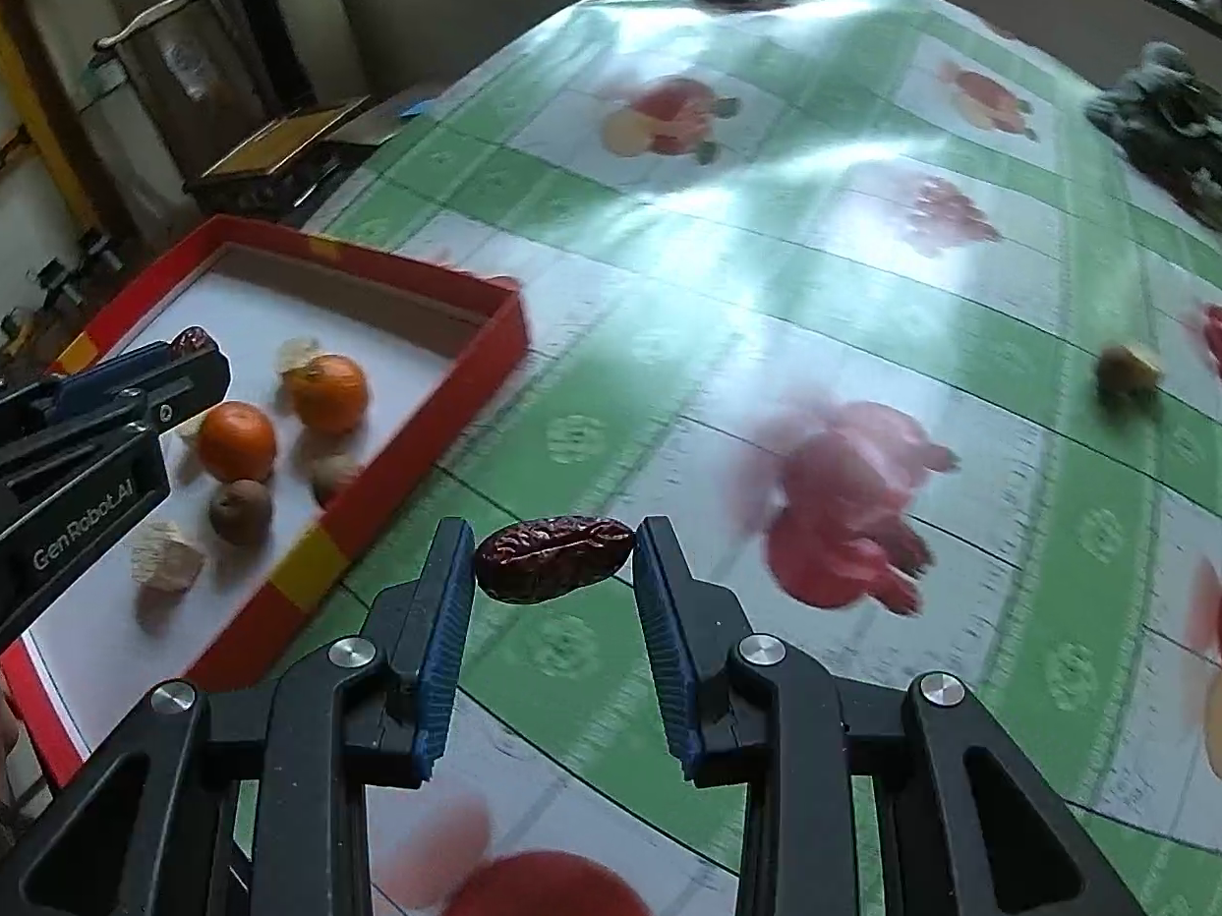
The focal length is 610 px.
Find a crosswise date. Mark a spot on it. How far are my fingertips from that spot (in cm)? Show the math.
Where the fingertips would meet: at (547, 551), depth ≈ 12.9 cm
Crosswise date: at (553, 556), depth ≈ 11.4 cm
Ahead = object depth − fingertip depth = 11.4 − 12.9 = -1.5 cm
Right of the fingertips ≈ 0.1 cm
Down from the fingertips ≈ -0.3 cm
Straight-line distance = √(ahead² + right² + down²) = √((-1.5)² + 0.1² + (-0.3)²) = 1.5 cm
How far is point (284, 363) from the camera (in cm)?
26.0
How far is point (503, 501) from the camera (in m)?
0.217
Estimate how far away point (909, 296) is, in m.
0.245
